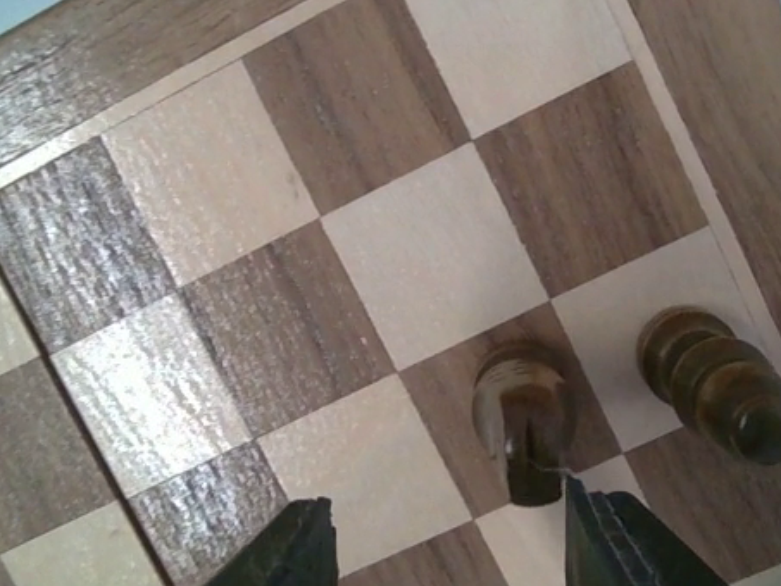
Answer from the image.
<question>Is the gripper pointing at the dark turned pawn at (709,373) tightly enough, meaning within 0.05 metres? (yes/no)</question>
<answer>Yes</answer>
